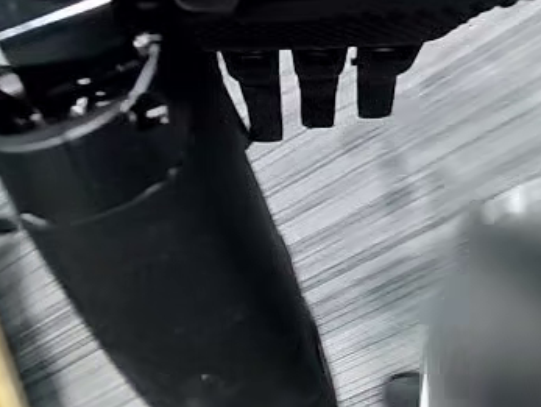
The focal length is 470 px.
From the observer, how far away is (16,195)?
63 millimetres

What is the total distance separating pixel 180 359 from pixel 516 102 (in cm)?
56.4

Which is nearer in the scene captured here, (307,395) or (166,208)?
(166,208)

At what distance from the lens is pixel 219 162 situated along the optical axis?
70mm

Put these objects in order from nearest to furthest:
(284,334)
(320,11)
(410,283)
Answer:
(320,11), (284,334), (410,283)

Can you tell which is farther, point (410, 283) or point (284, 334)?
point (410, 283)

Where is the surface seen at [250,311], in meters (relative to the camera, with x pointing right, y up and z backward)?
(-0.003, -0.017, -0.079)

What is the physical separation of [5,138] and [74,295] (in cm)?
2.6

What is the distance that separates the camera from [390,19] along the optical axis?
6.4 centimetres

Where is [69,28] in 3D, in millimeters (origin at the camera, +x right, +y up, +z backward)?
(-25, 22, -58)

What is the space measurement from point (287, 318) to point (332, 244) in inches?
20.76

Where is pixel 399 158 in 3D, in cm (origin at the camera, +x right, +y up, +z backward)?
(15.8, 5.7, -57.9)

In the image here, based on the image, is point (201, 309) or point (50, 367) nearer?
point (201, 309)

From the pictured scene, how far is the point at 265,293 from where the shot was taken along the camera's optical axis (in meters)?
0.08

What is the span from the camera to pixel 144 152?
61mm

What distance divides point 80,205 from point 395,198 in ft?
1.80

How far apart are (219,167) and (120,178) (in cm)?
1.5

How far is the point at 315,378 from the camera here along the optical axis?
9.5cm

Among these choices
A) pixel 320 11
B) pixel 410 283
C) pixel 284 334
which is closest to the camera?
pixel 320 11

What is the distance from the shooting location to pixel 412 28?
0.07 m

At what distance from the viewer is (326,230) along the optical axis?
0.61 metres

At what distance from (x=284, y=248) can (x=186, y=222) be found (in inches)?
0.95

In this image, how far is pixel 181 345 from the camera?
0.256 ft
